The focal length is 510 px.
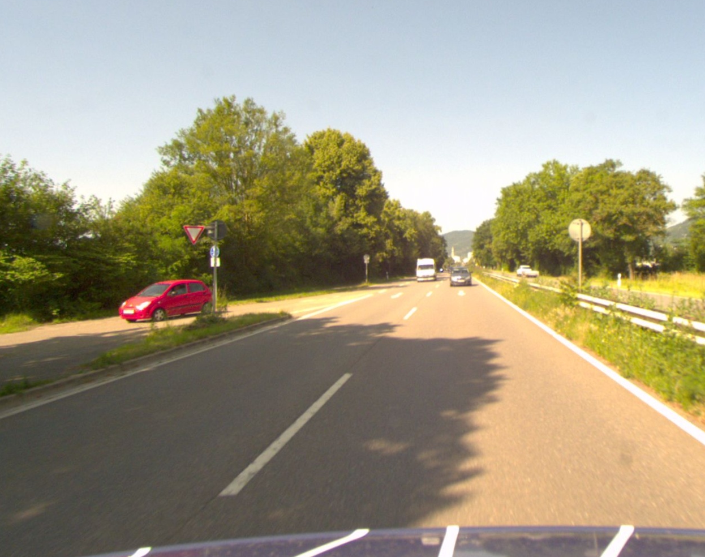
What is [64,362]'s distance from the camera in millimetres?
12450

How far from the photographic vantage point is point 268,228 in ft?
124

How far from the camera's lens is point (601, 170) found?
53.0 metres

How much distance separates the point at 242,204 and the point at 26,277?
1493 centimetres

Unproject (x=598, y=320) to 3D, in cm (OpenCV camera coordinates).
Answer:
(538, 92, 1037)

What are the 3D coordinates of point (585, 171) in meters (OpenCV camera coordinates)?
(30.43, -13.87, 62.13)

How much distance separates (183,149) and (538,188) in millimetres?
53593

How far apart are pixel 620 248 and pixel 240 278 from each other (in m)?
38.0

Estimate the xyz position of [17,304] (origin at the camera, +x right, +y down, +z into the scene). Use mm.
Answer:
(-12708, 979, 23381)

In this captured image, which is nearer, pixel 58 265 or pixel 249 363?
pixel 249 363

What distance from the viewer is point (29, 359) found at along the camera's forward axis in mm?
14131

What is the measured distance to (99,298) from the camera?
2590cm

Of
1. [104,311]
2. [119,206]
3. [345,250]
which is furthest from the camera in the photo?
[345,250]

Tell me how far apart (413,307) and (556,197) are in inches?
2430

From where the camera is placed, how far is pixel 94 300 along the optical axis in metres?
25.9

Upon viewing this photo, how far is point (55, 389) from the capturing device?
8564 millimetres

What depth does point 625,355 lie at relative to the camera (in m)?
7.02

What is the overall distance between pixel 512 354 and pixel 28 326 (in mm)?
19611

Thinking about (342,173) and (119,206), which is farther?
(342,173)

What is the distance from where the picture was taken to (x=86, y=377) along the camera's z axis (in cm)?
972

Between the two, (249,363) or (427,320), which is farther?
(427,320)

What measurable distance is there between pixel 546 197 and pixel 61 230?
65.7 meters

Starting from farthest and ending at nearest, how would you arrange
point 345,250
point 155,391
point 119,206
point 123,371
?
point 345,250 > point 119,206 > point 123,371 > point 155,391
